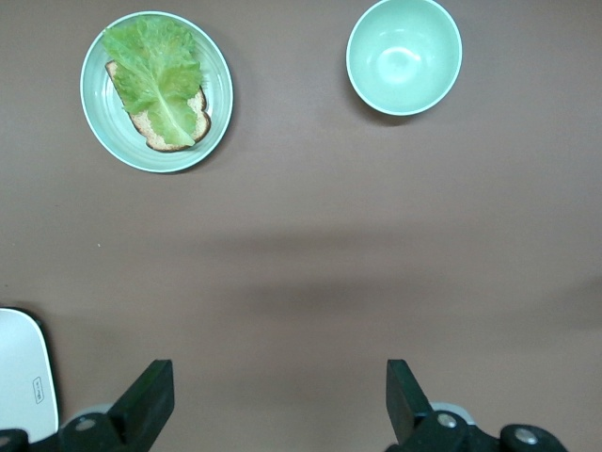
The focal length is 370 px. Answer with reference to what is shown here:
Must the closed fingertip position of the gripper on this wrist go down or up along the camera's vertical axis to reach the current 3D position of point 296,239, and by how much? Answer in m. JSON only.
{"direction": "up", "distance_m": 0.049}

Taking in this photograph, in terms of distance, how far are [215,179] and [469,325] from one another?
0.428 metres

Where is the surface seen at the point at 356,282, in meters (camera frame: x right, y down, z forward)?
(0.076, 0.077, 0.533)

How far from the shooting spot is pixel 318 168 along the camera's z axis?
506mm

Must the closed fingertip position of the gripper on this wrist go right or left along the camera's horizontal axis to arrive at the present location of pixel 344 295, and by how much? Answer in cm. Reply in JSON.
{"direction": "right", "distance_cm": 7.0}

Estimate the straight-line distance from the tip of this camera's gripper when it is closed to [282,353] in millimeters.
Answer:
412

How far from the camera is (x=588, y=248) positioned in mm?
515

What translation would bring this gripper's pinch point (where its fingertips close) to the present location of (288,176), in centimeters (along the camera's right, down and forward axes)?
(-1.2, -13.7, 34.5)

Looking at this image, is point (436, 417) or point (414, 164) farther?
point (414, 164)

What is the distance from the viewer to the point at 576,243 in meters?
0.514

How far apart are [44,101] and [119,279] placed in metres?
0.269

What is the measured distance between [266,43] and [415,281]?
0.387 meters

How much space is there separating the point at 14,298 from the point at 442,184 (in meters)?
0.658

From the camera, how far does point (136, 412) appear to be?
11.8 centimetres

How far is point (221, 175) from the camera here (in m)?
0.512

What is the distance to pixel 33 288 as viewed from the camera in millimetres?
549

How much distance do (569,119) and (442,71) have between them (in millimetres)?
194

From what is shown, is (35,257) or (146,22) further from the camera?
(35,257)

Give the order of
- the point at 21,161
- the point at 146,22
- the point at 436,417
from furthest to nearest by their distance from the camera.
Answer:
the point at 21,161 > the point at 146,22 > the point at 436,417

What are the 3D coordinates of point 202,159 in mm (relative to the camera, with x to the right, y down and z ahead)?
(-141, -98, 509)

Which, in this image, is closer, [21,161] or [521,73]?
[521,73]

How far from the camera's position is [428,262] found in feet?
1.722

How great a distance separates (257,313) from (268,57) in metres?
0.359

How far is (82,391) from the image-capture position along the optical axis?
57.7 cm

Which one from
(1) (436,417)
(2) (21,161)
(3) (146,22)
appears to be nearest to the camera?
(1) (436,417)

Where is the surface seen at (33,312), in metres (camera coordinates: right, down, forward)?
(-0.416, 0.126, 0.555)

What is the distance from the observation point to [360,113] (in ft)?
1.614
